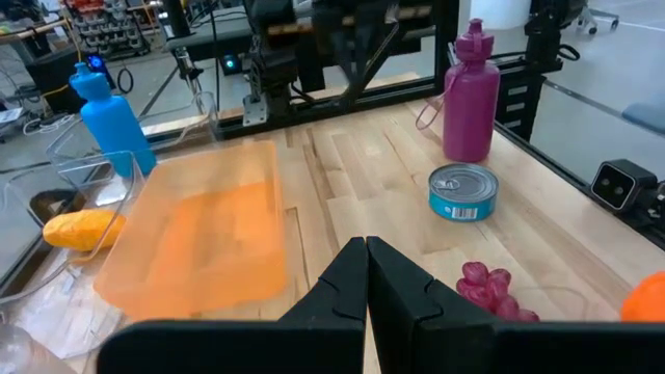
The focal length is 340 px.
Prompt: Calling sorted(objects, key=lambda o: o.y) on pixel coordinates with y pointing down, which is last, the magenta plastic bottle at (472, 95) or the can at (462, 182)?
Options: the magenta plastic bottle | the can
Response: the can

Prompt: Is the gripper's horizontal pixel coordinate larger or smaller than the magenta plastic bottle at (472, 95)'s, when x is measured from the left edge of the camera image?
Options: smaller | larger
Response: smaller

Prompt: Moving sideways at a steady speed, the can at (462, 182) would exit the picture quickest by heading which way, left or right?
Options: left | right
Response: right

